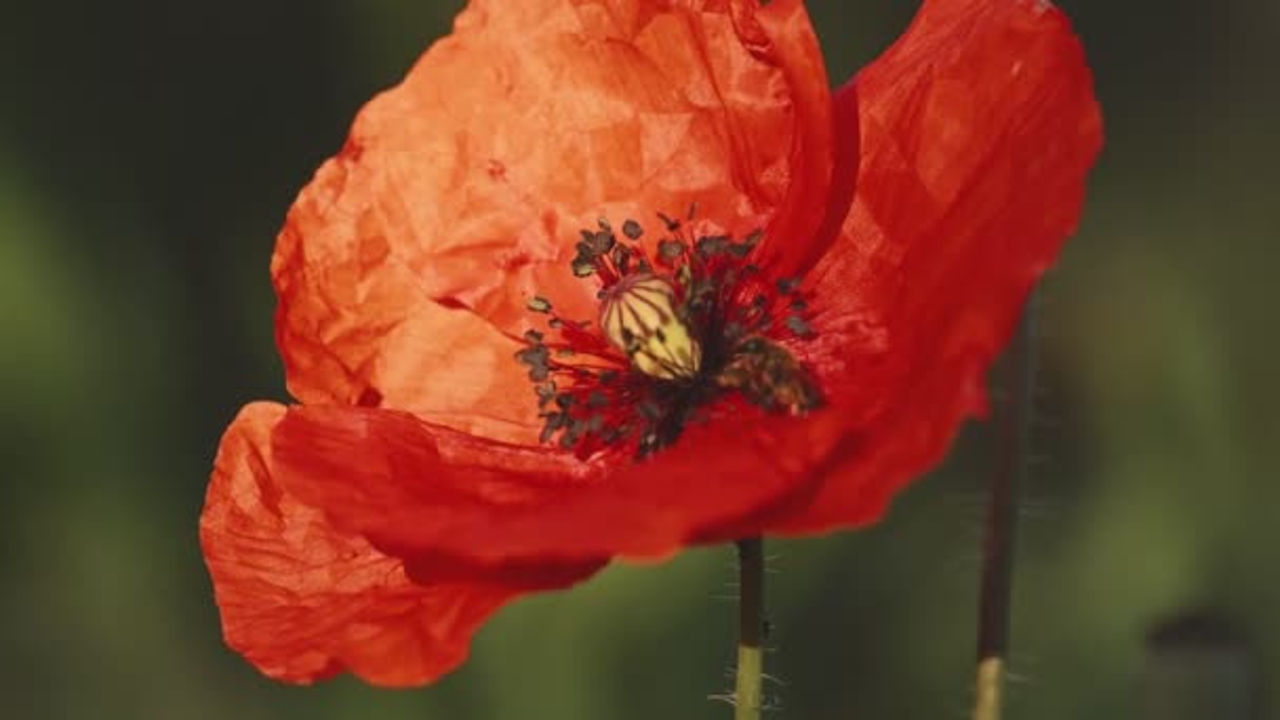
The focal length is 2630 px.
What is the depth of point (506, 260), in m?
0.21
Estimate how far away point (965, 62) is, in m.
0.19
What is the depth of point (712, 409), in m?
0.20
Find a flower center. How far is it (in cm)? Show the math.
Location: (668, 342)
Endpoints: (529, 377), (805, 304)
Span in pixels = sqrt((805 - 529)^2 + (377 - 304)^2) = 285 px
Physical span ≈ 2.2 cm
Depth = focal length * physical span / span in pixels = 2630 * 2.2 / 285 = 20.3 cm
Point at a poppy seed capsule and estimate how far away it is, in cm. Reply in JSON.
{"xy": [649, 327], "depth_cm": 19.9}
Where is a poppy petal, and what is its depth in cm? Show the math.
Location: (537, 508)
Endpoints: (285, 483), (803, 491)
Span in pixels = sqrt((803 - 285)^2 + (491 - 483)^2) = 518 px
Physical span ≈ 3.6 cm
Depth = focal length * physical span / span in pixels = 2630 * 3.6 / 518 = 18.3 cm
